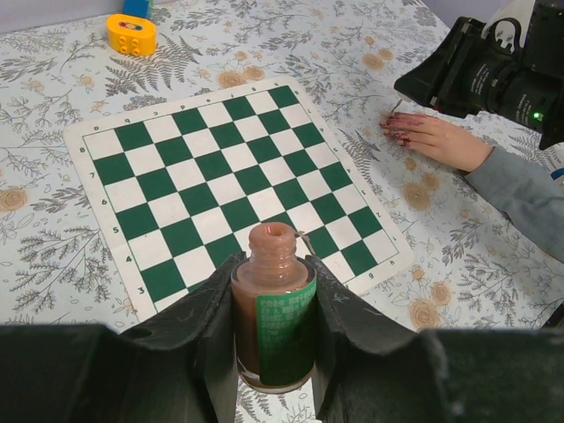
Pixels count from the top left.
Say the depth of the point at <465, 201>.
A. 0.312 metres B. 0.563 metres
B
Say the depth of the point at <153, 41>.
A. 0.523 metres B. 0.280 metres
A
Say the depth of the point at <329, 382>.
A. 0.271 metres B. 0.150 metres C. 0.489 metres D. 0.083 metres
D
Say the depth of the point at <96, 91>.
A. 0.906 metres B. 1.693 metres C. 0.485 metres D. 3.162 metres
C
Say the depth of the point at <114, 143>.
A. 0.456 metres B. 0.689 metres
A
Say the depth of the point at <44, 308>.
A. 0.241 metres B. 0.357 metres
B
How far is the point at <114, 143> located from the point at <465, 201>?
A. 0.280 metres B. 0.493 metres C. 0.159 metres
B
